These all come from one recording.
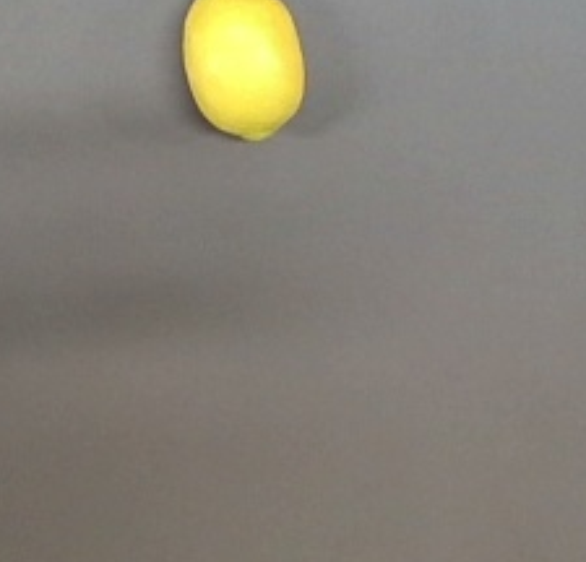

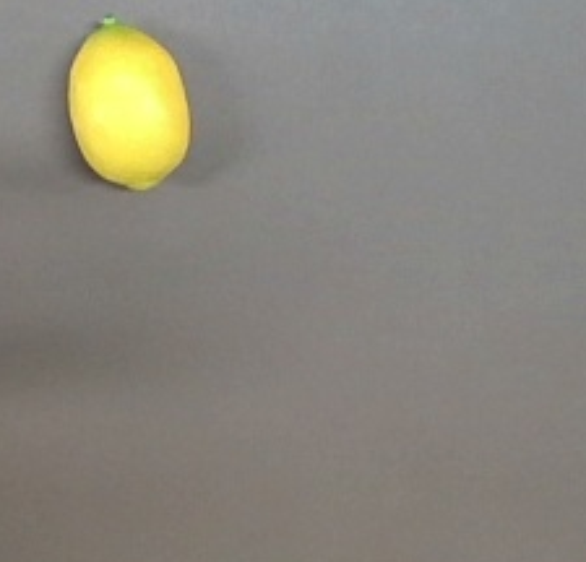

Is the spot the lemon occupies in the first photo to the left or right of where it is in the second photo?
right

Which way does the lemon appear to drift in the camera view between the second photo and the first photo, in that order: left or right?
right

